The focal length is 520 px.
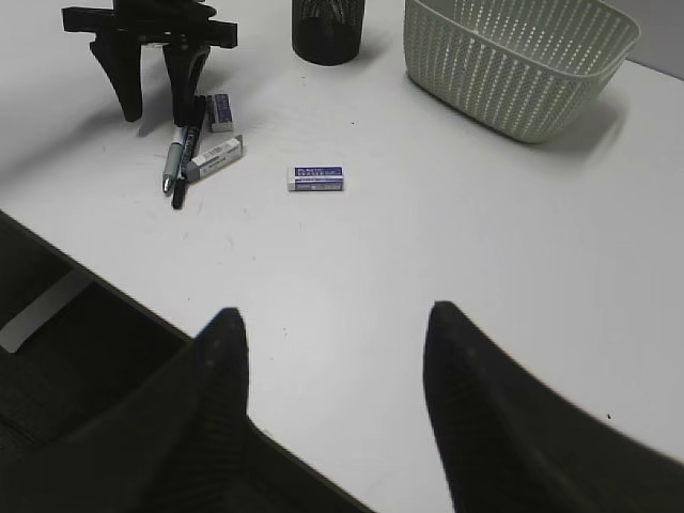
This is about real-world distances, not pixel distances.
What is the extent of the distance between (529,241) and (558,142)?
0.136 meters

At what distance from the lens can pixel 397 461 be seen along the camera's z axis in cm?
31.7

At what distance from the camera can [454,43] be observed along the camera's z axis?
0.475 meters

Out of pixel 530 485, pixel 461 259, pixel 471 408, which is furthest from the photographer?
pixel 461 259

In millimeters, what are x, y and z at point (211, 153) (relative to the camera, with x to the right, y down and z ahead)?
(-114, -71, 448)

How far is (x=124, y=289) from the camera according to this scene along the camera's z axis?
0.378 metres

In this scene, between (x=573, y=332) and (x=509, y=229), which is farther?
(x=509, y=229)

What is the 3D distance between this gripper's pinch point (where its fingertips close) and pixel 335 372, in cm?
23.7

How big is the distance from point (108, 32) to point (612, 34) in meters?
0.452

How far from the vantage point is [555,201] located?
0.461 meters

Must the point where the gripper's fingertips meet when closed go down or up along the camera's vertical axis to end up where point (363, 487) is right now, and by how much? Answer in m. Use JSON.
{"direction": "down", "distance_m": 0.120}

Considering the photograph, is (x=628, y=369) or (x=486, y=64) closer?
(x=628, y=369)

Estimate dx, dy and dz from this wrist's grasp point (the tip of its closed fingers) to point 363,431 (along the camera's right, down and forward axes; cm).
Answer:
(1.3, 9.5, 20.5)

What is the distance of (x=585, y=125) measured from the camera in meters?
0.529

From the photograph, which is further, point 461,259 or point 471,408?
point 461,259

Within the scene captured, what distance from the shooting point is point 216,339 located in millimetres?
99

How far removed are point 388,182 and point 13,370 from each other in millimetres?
990

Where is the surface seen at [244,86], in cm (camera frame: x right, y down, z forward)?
(-10.2, -15.3, 53.2)

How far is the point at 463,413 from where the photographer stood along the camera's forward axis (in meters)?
0.094

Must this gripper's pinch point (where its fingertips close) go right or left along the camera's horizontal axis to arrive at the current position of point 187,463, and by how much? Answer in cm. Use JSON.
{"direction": "left", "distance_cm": 2.1}

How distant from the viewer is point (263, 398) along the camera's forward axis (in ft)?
1.101

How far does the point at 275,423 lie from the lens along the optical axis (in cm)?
32.6

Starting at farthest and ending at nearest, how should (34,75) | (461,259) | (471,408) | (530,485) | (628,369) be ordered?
(34,75) → (461,259) → (628,369) → (471,408) → (530,485)

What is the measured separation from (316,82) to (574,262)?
0.304 meters

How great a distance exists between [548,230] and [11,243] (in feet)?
4.042

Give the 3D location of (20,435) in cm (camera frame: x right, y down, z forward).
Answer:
(-61.2, 37.5, 99.8)
